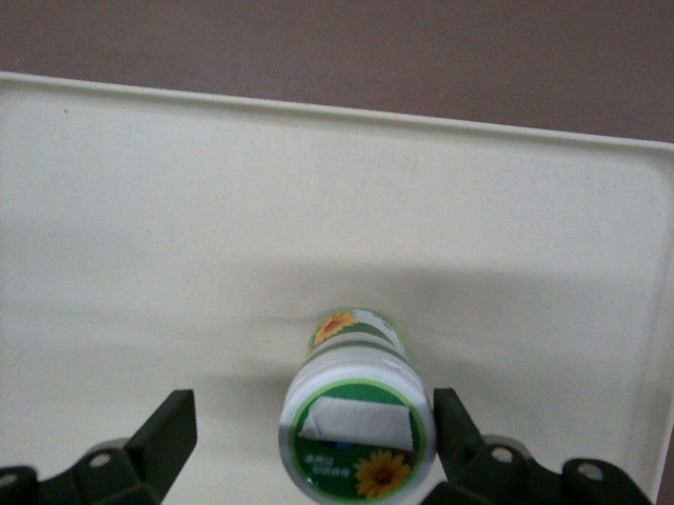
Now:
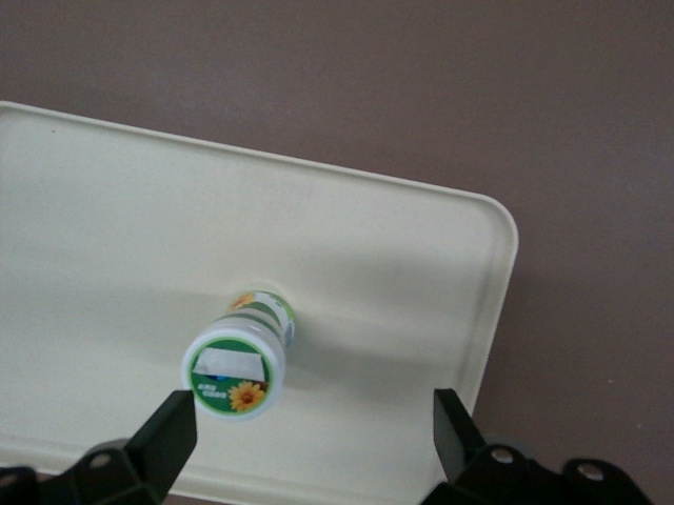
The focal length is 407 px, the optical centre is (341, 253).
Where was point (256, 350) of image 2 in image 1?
[400, 400]
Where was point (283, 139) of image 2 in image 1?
[374, 93]
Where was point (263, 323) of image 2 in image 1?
[395, 354]
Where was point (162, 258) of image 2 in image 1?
[218, 271]
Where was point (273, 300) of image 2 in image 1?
[379, 319]
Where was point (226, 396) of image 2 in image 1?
[350, 473]
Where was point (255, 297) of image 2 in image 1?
[354, 316]
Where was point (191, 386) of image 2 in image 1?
[294, 460]
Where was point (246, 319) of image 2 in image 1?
[371, 349]
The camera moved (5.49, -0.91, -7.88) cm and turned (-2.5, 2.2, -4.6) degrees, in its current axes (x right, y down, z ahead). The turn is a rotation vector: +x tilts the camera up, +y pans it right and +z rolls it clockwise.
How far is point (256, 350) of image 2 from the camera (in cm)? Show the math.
In image 1: (400, 400)
Lens distortion: small
Without the rotation = (400, 400) rotated by (2.5, -2.2, 4.6) degrees = (372, 383)
Shift in x = 372 − 256 = 116 px
Pixels from centre = 372 − 341 = 31 px
Depth = (focal length × move right − pixels from centre × move ahead) ÷ shift = (407 × 5.49 − 31 × (-7.88)) ÷ 116 = (2234.43 − (-244.28)) ÷ 116 = 2478.71 ÷ 116 = 21.4 cm
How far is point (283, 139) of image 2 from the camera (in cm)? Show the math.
In image 1: (374, 93)
Lens distortion: small
Without the rotation = (374, 93) rotated by (2.5, -2.2, 4.6) degrees = (372, 75)
Shift in x = 372 − 283 = 89 px
Pixels from centre = 372 − 341 = 31 px
Depth = (focal length × move right − pixels from centre × move ahead) ÷ shift = (407 × 5.49 − 31 × (-7.88)) ÷ 89 = (2234.43 − (-244.28)) ÷ 89 = 2478.71 ÷ 89 = 27.9 cm
